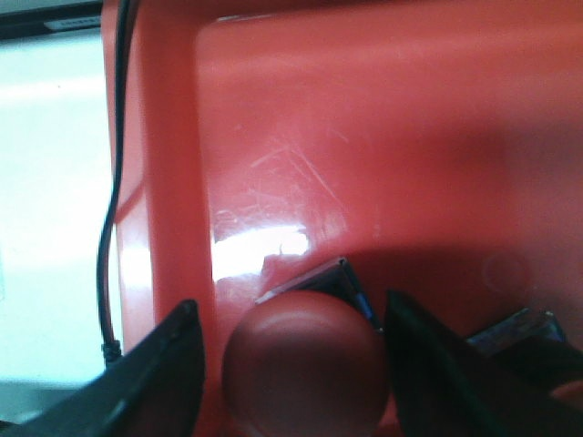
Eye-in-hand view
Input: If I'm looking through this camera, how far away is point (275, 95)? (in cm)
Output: It's about 17.7 cm away.
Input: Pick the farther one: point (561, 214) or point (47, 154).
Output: Point (47, 154) is further away.
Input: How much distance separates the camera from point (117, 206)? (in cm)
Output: The camera is 15.2 cm from point (117, 206).
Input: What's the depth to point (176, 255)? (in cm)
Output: The camera is 16.3 cm from point (176, 255).
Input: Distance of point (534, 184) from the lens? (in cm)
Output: It's 16.5 cm away.
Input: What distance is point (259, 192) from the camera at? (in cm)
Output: The camera is 17.6 cm from point (259, 192).
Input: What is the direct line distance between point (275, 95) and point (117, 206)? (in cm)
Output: My estimate is 7.3 cm.
